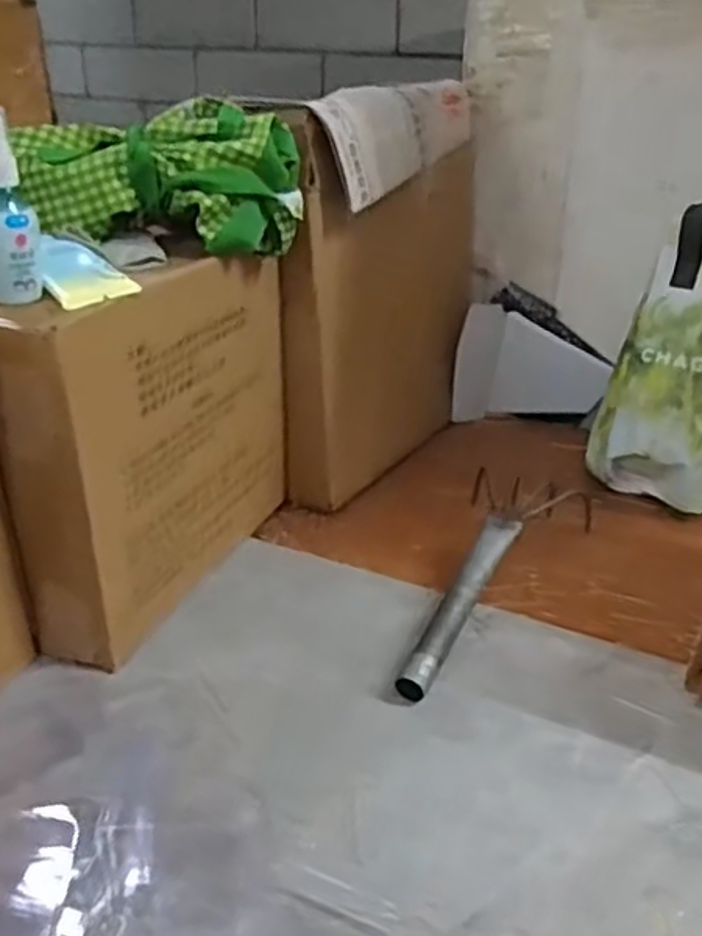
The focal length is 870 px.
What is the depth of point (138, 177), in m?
0.63
